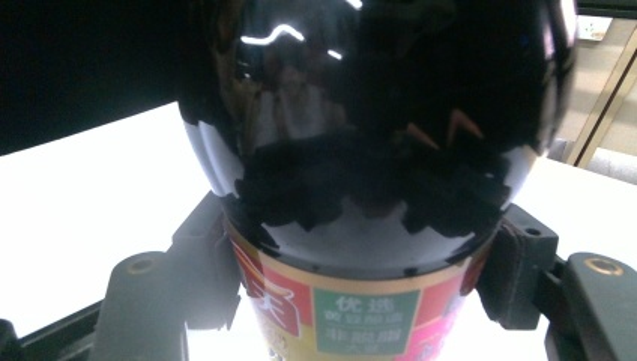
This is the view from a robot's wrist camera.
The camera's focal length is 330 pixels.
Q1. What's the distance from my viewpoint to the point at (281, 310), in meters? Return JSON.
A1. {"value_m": 0.061}

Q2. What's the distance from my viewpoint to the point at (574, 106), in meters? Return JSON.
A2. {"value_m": 1.171}

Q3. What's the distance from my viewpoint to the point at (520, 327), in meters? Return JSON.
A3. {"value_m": 0.073}

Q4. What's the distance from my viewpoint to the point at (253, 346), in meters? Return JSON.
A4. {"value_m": 0.171}

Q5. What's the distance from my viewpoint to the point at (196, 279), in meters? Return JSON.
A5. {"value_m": 0.067}

